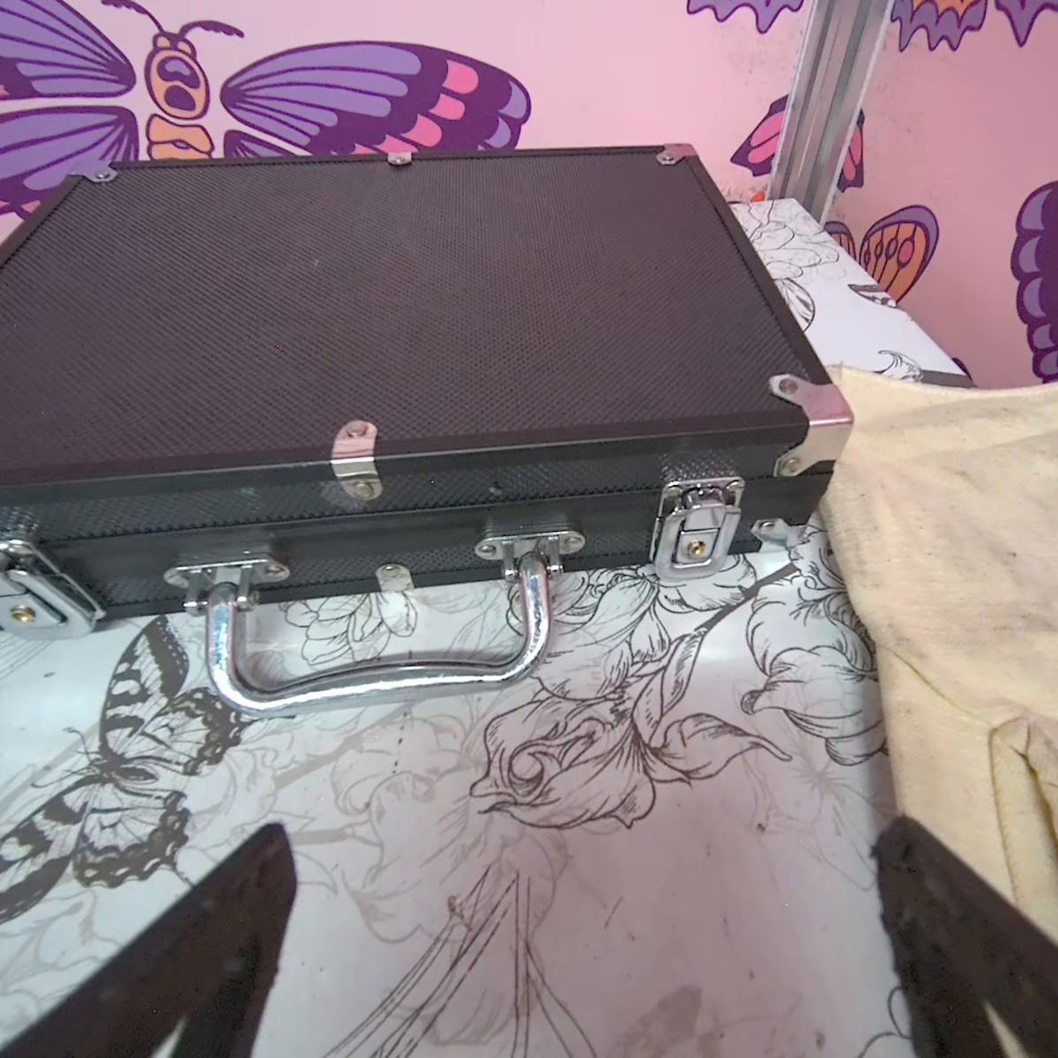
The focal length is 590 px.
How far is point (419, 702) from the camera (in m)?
0.186
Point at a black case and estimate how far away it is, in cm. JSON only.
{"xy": [526, 306], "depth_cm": 21.4}
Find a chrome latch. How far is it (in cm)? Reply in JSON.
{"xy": [697, 523], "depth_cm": 19.0}
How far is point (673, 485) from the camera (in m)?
0.183
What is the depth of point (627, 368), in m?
0.193
